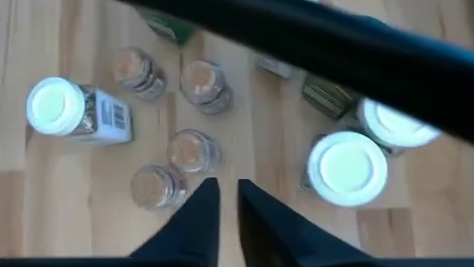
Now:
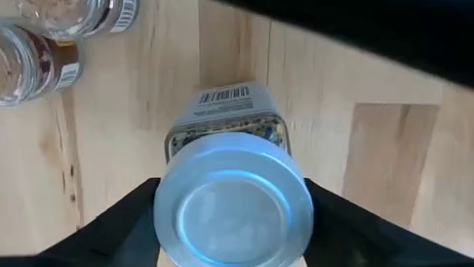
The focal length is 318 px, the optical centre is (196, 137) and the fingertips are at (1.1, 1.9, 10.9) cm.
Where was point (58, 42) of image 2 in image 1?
[179, 178]
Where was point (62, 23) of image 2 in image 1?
[192, 166]
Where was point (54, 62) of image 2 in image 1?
[177, 187]
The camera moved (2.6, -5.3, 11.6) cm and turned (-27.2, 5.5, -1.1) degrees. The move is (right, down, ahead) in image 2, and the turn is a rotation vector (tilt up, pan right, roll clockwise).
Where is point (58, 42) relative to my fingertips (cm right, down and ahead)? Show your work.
Same point in image 1: (179, 178)
Lens distortion: small
Corrected for the turn = (179, 178) rotated by (27.2, -5.5, 1.1) degrees = (146, 21)
Disparity in x = 146 - 58 = 88 px
Pixels from centre = 146 - 196 = -50 px
Depth = (focal length * move right - pixels from centre * move ahead) / disparity = (318 * 2.6 - (-50) * 11.6) / 88 = (826.8 - (-580)) / 88 = 1406.8 / 88 = 16.0 cm
Right of the camera = (x - centre x) * depth / focal length = (58 - 196) * 16.0 / 318 = -6.9 cm
Down from the camera = (y - centre y) * depth / focal length = (42 - 137) * 16.0 / 318 = -4.8 cm
From the fingertips = (right, down, depth) - fingertips = (-6.9, -4.8, 16.0) - (1.1, 1.9, 10.9) = (-8.0, -6.7, 5.1) cm
Would the fingertips close on that exact spot? no
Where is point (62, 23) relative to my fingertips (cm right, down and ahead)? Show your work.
Same point in image 1: (192, 166)
Lens distortion: small
Corrected for the turn = (192, 166) rotated by (27.2, -5.5, 1.1) degrees = (160, 8)
Disparity in x = 160 - 62 = 98 px
Pixels from centre = 160 - 196 = -36 px
Depth = (focal length * move right - pixels from centre * move ahead) / disparity = (318 * 2.6 - (-36) * 11.6) / 98 = (826.8 - (-417.6)) / 98 = 1244.4 / 98 = 12.7 cm
Right of the camera = (x - centre x) * depth / focal length = (62 - 196) * 12.7 / 318 = -5.4 cm
Down from the camera = (y - centre y) * depth / focal length = (23 - 137) * 12.7 / 318 = -4.6 cm
From the fingertips = (right, down, depth) - fingertips = (-5.4, -4.6, 12.7) - (1.1, 1.9, 10.9) = (-6.5, -6.5, 1.8) cm
Would the fingertips close on that exact spot? no
